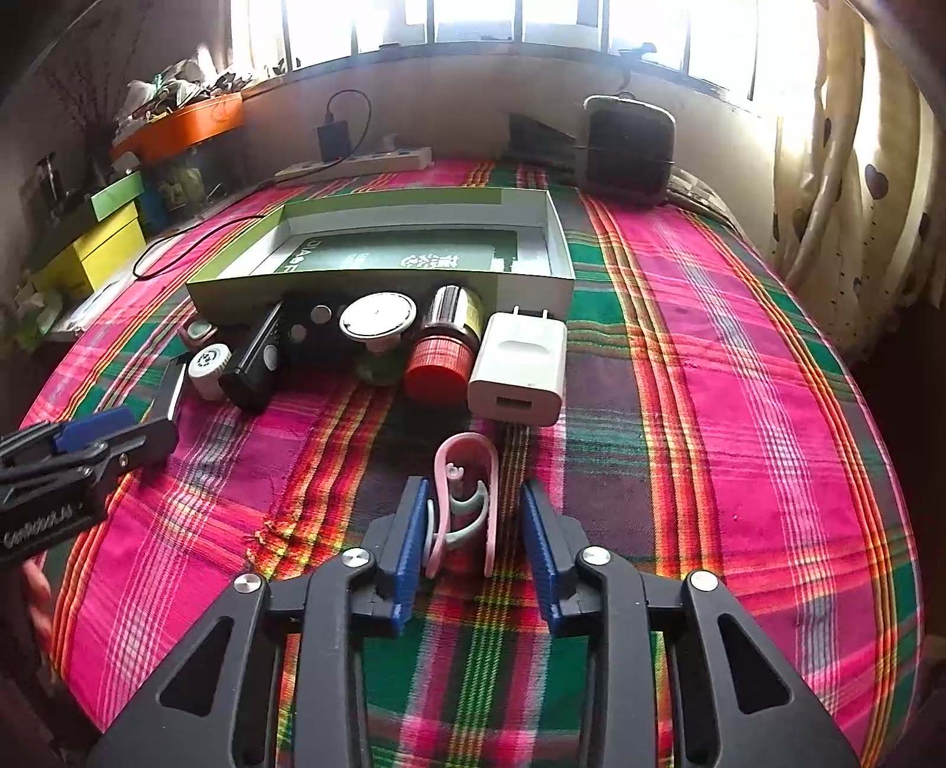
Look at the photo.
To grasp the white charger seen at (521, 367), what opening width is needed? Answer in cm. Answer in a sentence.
The white charger seen at (521, 367) is approximately 3.2 cm in width.

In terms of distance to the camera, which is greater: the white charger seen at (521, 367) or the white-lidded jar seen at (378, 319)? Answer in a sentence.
Depth comparison of the white charger seen at (521, 367) and the white-lidded jar seen at (378, 319): the farther is the white-lidded jar.

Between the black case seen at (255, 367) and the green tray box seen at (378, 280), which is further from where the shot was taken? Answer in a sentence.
As for the green tray box seen at (378, 280) and the black case seen at (255, 367), the farther away is the green tray box.

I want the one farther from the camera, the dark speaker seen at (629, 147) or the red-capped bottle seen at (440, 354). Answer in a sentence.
Looking at the dark speaker seen at (629, 147) and the red-capped bottle seen at (440, 354), the one further back is the dark speaker.

